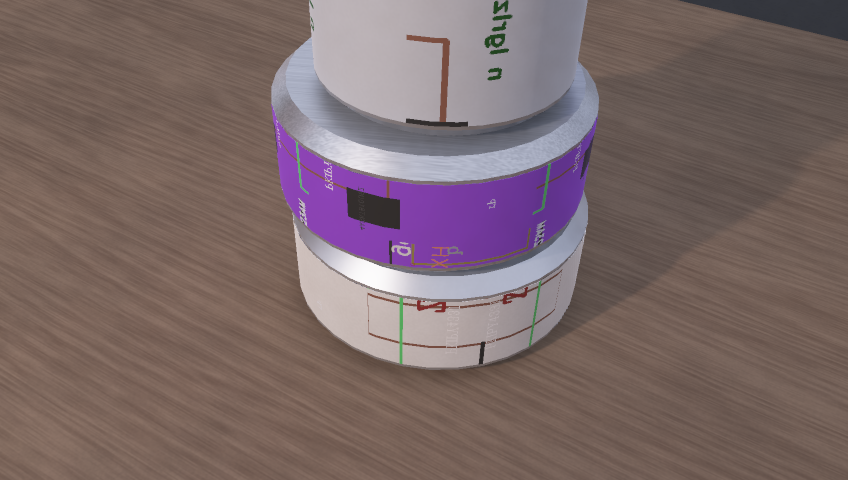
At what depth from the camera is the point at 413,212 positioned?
0.180 metres

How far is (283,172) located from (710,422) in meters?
0.129

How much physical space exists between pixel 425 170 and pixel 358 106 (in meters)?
0.022

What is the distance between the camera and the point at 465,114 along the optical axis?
0.173 meters

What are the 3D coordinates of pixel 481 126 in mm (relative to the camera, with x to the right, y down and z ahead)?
(13, -25, 176)

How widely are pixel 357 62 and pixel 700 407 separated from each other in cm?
12.8

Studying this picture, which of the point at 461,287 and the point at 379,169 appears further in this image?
the point at 461,287

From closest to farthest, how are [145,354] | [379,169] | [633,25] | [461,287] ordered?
[379,169]
[461,287]
[145,354]
[633,25]

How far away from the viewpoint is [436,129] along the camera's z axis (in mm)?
176

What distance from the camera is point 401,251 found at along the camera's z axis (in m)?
0.189

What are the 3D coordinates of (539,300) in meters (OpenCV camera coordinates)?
(0.031, 0.016, 0.209)

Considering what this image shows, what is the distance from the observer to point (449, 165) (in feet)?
0.574

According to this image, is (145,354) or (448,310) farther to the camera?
(145,354)

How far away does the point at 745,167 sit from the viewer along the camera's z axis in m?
0.297

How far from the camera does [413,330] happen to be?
205mm

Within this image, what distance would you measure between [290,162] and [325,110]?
1.6 cm

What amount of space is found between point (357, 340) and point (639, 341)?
0.082 meters

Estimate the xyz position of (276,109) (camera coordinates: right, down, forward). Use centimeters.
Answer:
(-3.6, -3.2, 19.5)

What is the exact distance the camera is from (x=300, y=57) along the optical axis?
0.683ft

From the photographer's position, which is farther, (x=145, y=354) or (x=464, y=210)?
(x=145, y=354)

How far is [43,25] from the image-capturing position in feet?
1.222

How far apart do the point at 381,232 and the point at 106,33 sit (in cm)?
24.7

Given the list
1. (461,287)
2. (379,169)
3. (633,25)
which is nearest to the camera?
(379,169)
